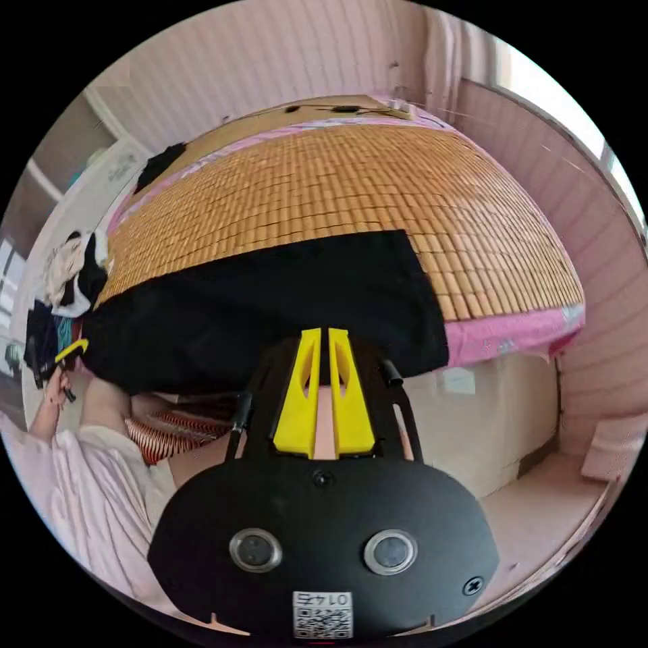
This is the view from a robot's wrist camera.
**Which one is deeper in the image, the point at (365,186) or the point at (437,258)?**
the point at (365,186)

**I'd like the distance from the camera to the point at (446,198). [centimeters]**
approx. 32.6 centimetres

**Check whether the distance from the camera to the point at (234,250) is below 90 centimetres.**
yep

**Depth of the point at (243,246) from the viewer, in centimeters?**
approx. 35.6 centimetres

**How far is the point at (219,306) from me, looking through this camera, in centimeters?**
approx. 31.7 centimetres

